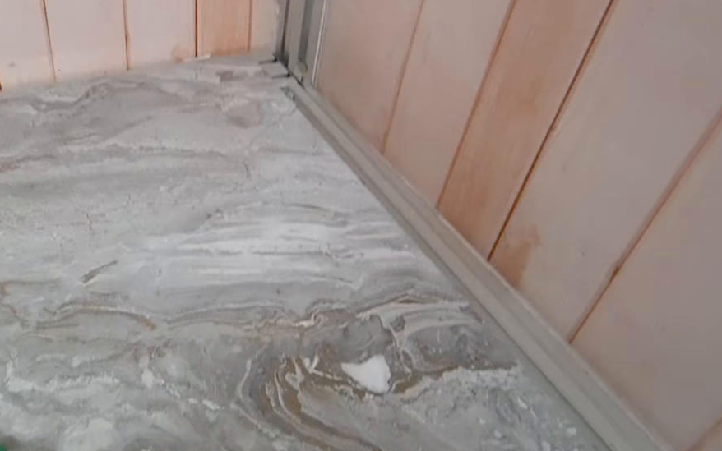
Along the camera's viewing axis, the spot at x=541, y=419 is 28.4 cm out.
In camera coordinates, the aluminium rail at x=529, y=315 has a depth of 34.3 cm.
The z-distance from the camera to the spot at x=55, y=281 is 27.2 cm.
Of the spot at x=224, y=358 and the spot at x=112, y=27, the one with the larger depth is the spot at x=112, y=27.
